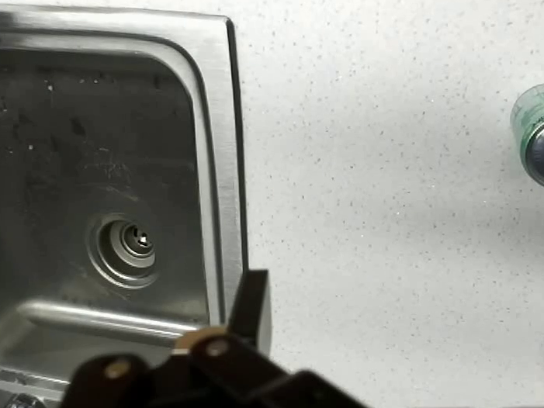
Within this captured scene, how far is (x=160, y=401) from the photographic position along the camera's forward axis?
11.1cm

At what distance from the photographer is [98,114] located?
617 millimetres

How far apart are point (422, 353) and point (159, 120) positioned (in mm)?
362

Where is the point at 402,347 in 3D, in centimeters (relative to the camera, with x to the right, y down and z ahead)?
(13.6, 15.0, 57.7)

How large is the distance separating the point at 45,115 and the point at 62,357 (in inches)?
12.25

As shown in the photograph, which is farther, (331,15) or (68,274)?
(68,274)

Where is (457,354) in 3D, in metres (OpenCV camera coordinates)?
(0.189, 0.153, 0.562)

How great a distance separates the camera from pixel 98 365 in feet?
0.356

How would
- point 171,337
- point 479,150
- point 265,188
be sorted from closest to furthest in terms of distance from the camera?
1. point 479,150
2. point 265,188
3. point 171,337

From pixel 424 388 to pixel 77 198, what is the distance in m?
0.442

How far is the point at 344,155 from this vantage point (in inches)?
20.85

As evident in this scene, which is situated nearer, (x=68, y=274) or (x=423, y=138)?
(x=423, y=138)

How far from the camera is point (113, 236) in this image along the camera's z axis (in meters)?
0.689

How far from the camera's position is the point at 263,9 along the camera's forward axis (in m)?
0.507

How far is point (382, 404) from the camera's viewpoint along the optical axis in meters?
0.609

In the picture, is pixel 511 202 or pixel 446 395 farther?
pixel 446 395

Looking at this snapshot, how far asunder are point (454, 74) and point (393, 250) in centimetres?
17.3

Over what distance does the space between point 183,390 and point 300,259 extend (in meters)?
0.470

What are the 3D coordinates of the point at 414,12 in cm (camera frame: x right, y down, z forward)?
(11.8, -15.8, 47.1)

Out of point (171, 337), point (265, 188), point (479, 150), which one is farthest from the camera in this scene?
point (171, 337)

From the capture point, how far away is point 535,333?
1.738 feet

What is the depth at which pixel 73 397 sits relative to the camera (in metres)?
0.102

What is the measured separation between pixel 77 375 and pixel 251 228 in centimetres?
47.7
